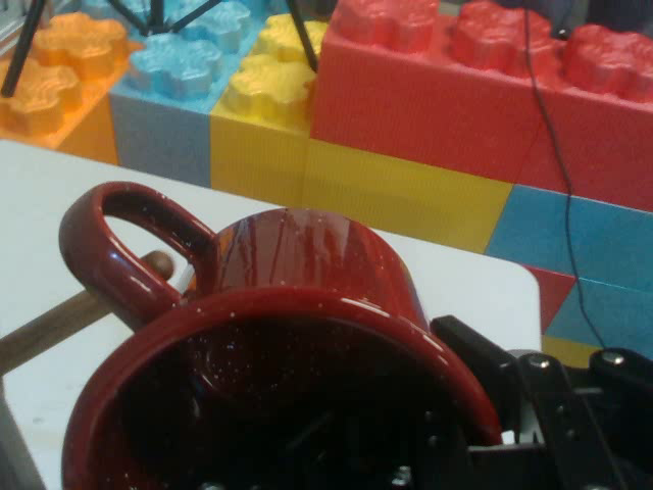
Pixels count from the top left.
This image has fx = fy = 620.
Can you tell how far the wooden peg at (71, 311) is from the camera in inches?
6.8in
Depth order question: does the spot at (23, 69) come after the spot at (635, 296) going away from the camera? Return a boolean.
false
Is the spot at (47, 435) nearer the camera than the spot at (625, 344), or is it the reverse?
the spot at (47, 435)
